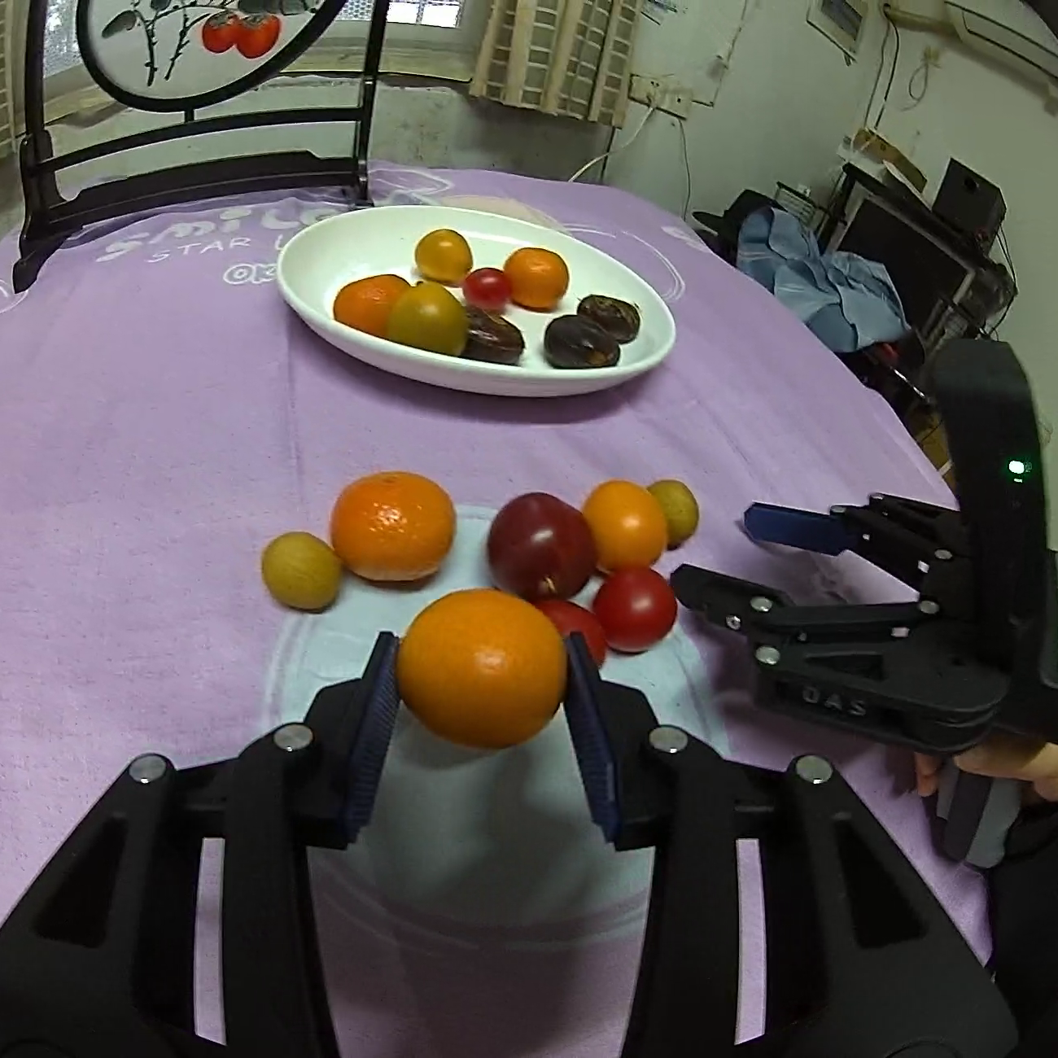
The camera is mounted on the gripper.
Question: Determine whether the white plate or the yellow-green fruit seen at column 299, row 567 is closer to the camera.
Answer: The yellow-green fruit.

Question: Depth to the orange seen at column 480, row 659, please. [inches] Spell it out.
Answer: Four inches.

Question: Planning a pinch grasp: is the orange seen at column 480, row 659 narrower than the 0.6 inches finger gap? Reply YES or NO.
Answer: NO.

